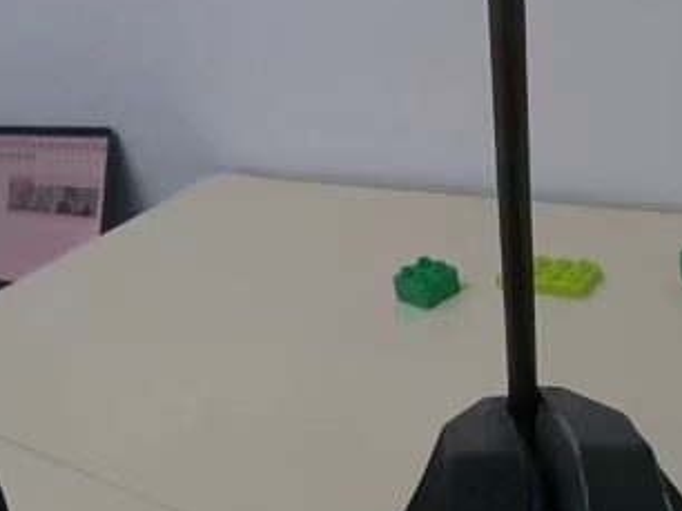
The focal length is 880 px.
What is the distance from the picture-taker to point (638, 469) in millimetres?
71

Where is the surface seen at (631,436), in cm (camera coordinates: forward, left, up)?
(7.5, -2.6, -1.6)

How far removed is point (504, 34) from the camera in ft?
0.264

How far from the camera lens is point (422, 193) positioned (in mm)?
770

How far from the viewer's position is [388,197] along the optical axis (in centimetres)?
78.3

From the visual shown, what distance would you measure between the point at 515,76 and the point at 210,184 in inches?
33.02

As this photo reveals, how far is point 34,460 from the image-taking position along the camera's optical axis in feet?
1.688

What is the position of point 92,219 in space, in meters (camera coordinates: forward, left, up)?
(1.036, 0.280, 0.037)

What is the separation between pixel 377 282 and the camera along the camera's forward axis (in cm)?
63.1

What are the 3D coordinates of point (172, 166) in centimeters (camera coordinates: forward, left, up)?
(99.8, 18.3, 9.5)

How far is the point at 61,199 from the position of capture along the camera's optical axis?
107.1cm

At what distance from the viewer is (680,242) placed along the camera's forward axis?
595 mm

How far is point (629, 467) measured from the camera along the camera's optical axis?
71 millimetres
